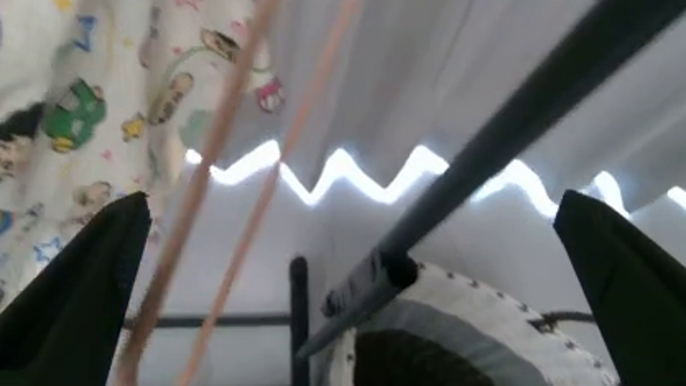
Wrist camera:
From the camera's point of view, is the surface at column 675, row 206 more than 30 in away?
yep
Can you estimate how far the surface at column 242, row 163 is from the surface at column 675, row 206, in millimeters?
1119
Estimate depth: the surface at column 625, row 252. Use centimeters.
21.8
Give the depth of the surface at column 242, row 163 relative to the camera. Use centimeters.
122.4
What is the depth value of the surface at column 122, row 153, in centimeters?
39.7
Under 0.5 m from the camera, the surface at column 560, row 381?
nope
